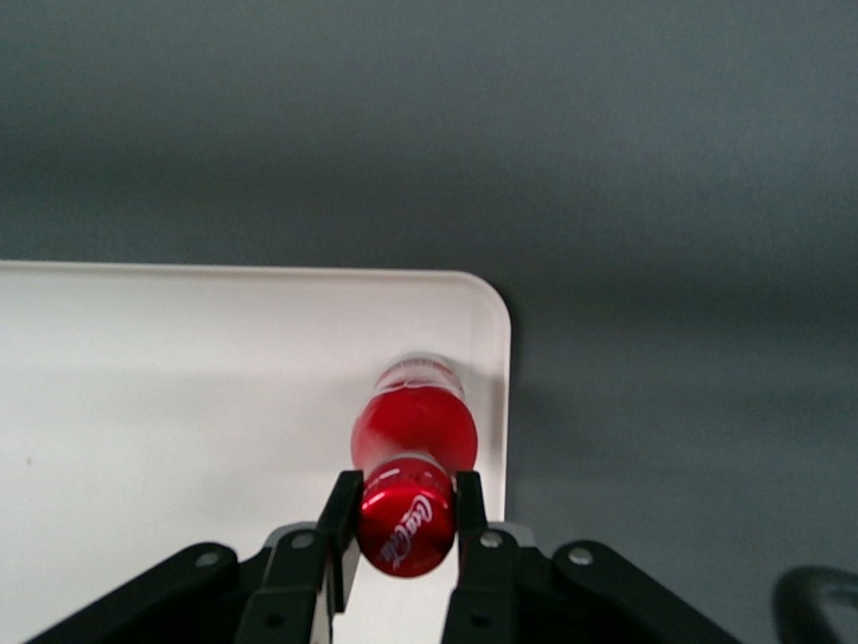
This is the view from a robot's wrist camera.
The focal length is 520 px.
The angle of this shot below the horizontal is 87°.
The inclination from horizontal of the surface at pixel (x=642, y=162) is 0°.
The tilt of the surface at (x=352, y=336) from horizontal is 0°.
